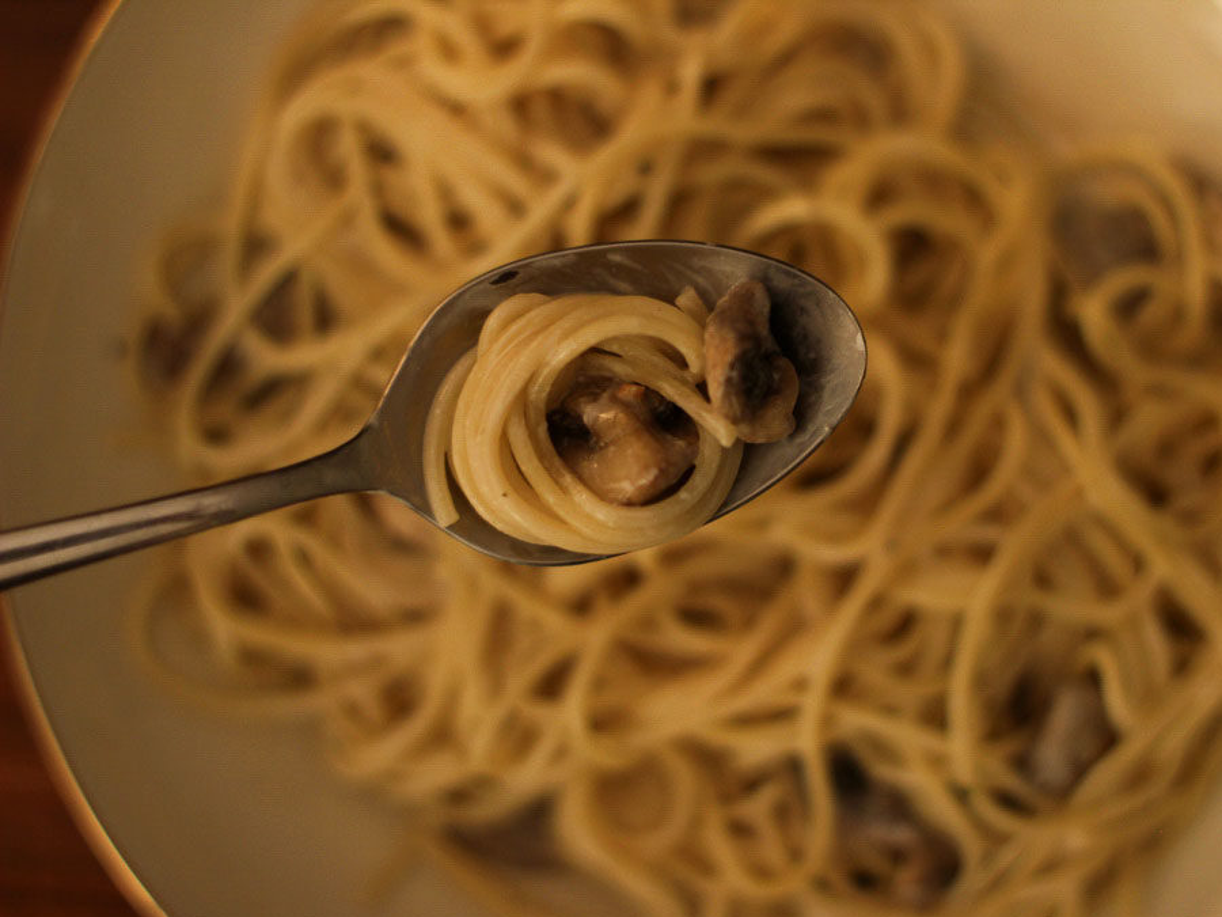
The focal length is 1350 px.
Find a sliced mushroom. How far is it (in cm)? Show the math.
Position in the image: (748, 366)
Opposite edges: (732, 287), (765, 442)
Apparent span = √((765 − 732)² + (442 − 287)²) = 158 px
Actual span ≈ 2.0 cm
Distance = focal length × actual span / apparent span = 1350 × 2.0 / 158 = 17.1 cm
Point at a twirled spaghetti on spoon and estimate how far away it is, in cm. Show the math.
Position in the image: (608, 415)
Opposite edges: (427, 462), (792, 364)
Apparent span = √((792 − 427)² + (462 − 364)²) = 378 px
Actual span ≈ 5.0 cm
Distance = focal length × actual span / apparent span = 1350 × 5.0 / 378 = 17.9 cm
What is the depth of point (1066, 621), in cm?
24.1
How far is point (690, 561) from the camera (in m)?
0.24
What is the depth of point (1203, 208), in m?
0.24
